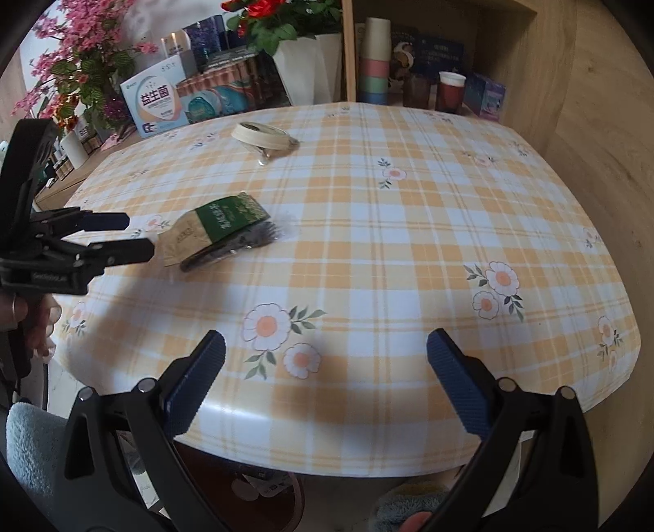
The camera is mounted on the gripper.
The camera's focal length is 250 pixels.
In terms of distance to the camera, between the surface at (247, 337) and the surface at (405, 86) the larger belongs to the surface at (405, 86).
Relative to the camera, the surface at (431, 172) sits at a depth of 29 centimeters.
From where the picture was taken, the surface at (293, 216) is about 25 centimeters away.
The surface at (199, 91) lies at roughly 45 centimeters from the camera.
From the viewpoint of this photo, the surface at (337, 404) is 15 centimeters away.
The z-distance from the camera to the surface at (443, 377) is 9 centimeters.
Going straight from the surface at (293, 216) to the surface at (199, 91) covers 51 centimeters.
